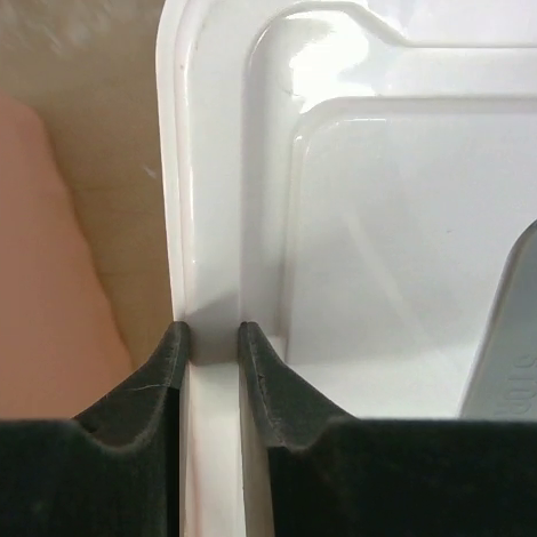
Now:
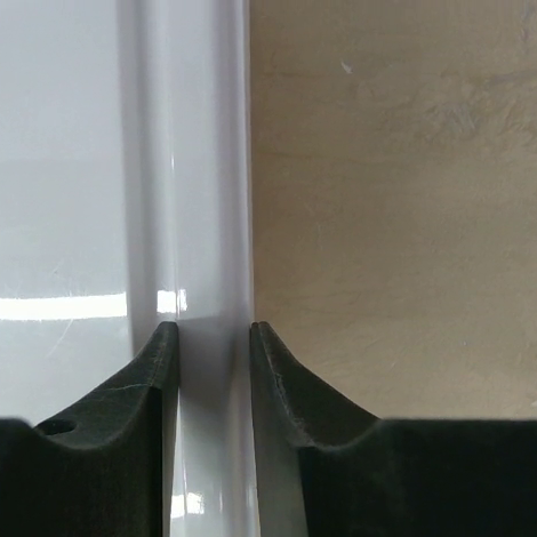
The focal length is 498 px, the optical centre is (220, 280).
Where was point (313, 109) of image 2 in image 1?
[128, 222]
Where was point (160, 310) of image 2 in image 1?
moved
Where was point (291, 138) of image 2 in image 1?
[114, 256]
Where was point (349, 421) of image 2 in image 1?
on the gripper
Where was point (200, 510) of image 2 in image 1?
out of view
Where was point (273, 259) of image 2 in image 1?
hidden
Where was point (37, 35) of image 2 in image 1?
out of view
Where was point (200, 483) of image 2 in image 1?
out of view
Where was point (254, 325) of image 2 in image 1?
on the gripper
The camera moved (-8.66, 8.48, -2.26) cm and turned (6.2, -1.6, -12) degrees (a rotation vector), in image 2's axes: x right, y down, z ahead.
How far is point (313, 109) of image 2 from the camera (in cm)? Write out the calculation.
Same point in image 1: (128, 222)
Lens distortion: small
Without the rotation = (128, 222) rotated by (-6.2, 1.6, 12) degrees = (151, 260)
Disparity in x = 151 − 313 = -162 px
Pixels from centre = 151 − 220 = -69 px
Depth = (focal length × move right − pixels from centre × move ahead) / disparity = (498 × (-8.66) − (-69) × (-2.26)) / (-162) = (-4312.68 − 155.94) / (-162) = -4468.62 / (-162) = 27.6 cm
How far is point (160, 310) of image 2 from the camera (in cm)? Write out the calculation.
Same point in image 1: it moved, so can't triangulate
Depth ≈ 14.2 cm
